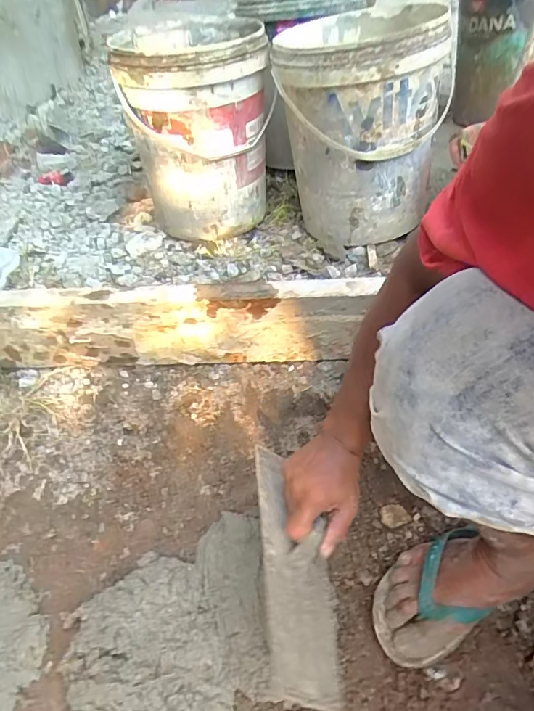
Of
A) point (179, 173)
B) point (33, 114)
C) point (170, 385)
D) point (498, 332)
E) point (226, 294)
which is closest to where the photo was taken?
point (498, 332)

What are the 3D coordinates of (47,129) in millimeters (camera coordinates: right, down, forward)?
(-972, -999, 2049)

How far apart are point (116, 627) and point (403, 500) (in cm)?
42.2

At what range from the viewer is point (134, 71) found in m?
0.89

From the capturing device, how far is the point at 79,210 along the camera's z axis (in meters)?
1.35

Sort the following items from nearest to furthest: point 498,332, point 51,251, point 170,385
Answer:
point 498,332
point 170,385
point 51,251

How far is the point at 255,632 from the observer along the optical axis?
1.751 feet

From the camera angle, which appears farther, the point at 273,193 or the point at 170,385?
the point at 273,193

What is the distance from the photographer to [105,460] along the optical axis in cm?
72.7

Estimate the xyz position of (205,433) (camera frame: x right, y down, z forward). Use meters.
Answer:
(-0.098, 0.124, 0.728)

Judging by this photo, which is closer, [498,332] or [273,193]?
[498,332]

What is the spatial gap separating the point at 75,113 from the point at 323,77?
2.04 m

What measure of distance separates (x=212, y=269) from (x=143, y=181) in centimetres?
67.6

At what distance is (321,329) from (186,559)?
382 mm

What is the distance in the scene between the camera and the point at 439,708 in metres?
0.50

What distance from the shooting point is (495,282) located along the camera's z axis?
0.28 metres

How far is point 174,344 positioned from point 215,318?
86 mm

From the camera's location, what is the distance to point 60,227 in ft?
4.23

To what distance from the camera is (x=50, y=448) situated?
29.51 inches

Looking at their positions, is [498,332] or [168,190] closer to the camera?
[498,332]

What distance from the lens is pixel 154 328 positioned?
0.71 meters

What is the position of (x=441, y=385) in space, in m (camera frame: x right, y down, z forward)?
(0.102, 0.018, 0.272)

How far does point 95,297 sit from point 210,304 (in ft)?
0.59
